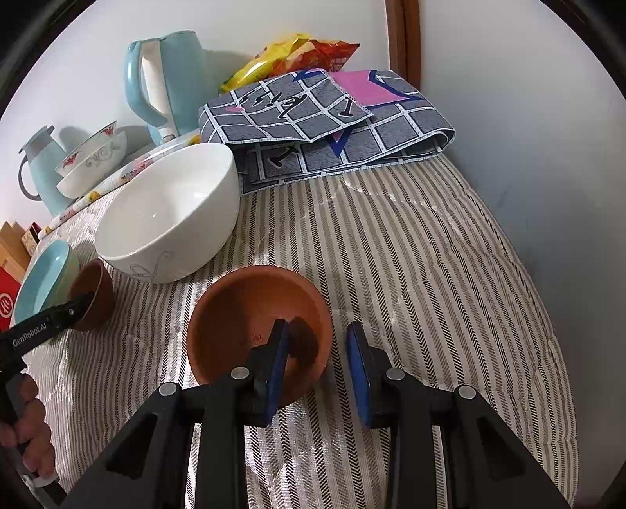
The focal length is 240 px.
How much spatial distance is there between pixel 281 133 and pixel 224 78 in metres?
0.264

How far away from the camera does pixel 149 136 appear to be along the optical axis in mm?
400

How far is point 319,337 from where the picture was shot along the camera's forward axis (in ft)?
0.342

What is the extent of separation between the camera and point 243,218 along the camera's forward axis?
0.192 metres

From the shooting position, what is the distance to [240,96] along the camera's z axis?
23.9cm

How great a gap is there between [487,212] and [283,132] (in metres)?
0.204

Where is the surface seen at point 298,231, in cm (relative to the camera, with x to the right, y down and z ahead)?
(-1.4, -2.6, 17.6)

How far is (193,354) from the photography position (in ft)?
0.329

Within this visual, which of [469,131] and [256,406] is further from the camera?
[469,131]

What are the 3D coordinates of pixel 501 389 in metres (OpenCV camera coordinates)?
(0.106, 0.071, 0.096)

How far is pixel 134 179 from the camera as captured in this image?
16.1cm

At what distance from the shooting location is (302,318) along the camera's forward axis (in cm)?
11.8

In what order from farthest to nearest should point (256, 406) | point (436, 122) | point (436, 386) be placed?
1. point (436, 122)
2. point (436, 386)
3. point (256, 406)

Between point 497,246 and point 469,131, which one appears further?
point 469,131

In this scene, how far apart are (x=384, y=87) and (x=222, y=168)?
0.704 feet

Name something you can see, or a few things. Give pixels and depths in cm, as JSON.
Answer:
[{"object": "terracotta bowl", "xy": [250, 313], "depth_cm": 12.7}, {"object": "striped quilt", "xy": [411, 274], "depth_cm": 14.7}]

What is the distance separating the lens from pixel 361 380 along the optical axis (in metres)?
0.080

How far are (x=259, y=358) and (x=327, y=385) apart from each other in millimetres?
47
